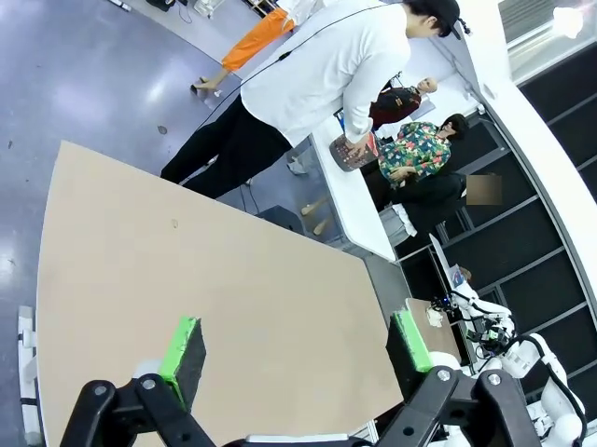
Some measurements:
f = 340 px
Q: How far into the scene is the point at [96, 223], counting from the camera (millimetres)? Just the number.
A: 481
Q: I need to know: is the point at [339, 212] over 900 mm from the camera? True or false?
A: true
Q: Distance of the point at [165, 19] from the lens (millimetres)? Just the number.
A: 2774
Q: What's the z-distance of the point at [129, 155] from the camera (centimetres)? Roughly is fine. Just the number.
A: 175
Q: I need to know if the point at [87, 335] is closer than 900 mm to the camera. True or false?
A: true
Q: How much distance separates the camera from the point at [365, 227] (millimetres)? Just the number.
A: 1627
